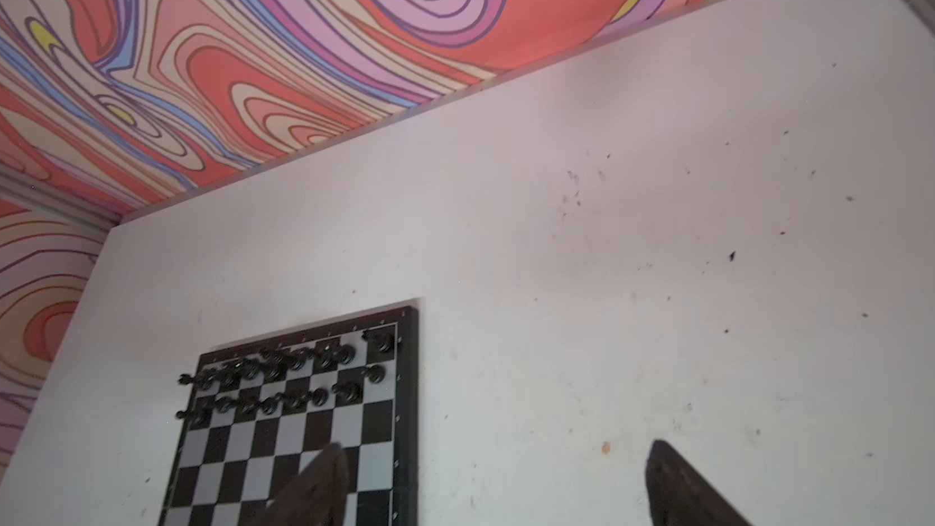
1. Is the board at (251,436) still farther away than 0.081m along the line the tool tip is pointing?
yes
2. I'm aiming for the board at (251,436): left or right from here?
left
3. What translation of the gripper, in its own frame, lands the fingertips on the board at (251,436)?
left 0.231m, down 0.233m and forward 0.192m
